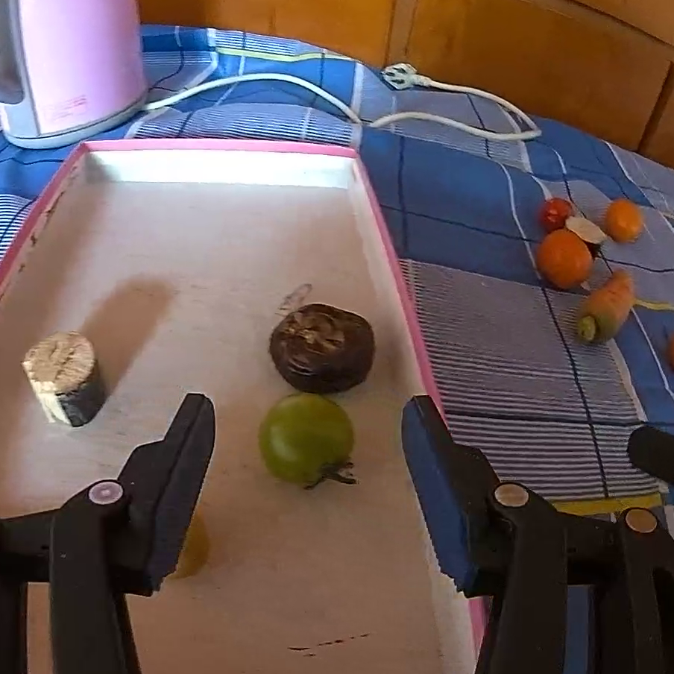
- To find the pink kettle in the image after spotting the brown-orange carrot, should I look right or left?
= left
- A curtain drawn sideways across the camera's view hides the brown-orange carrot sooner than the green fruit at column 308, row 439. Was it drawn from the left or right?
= right
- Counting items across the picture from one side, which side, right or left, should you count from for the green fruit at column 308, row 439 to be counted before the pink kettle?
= right
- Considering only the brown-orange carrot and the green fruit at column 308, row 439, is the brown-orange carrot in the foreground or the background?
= the background
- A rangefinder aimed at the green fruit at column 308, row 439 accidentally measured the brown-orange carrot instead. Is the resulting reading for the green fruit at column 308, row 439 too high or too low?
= too high
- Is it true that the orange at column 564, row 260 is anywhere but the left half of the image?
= yes
